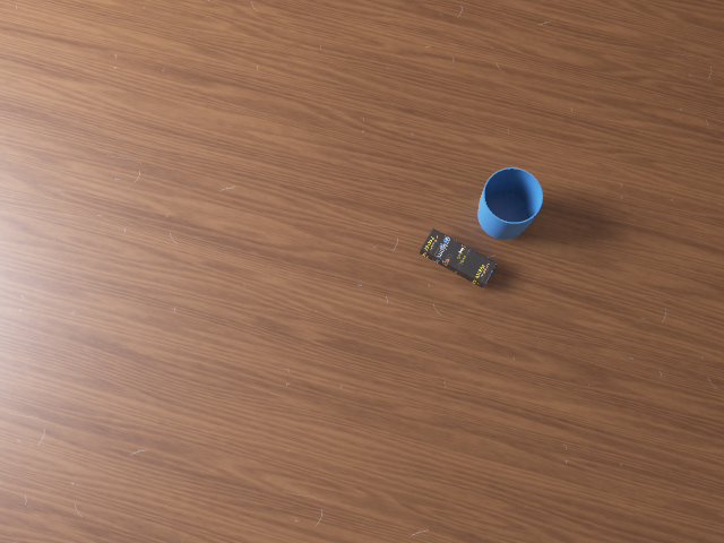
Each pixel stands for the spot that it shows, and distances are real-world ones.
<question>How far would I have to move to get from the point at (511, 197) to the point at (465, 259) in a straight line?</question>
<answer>9.3 cm</answer>
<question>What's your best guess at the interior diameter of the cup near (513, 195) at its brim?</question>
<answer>5.8 cm</answer>
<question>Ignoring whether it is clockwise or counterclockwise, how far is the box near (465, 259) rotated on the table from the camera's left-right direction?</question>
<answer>30 deg</answer>
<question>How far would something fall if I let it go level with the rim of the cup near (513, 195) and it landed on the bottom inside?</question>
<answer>5.9 cm</answer>
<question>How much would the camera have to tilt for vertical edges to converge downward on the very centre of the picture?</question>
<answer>15 deg</answer>
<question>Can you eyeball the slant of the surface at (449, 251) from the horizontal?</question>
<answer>0 deg</answer>
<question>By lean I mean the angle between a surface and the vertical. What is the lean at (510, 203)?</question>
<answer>90 deg</answer>
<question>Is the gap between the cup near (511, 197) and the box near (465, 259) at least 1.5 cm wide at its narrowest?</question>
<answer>Yep</answer>
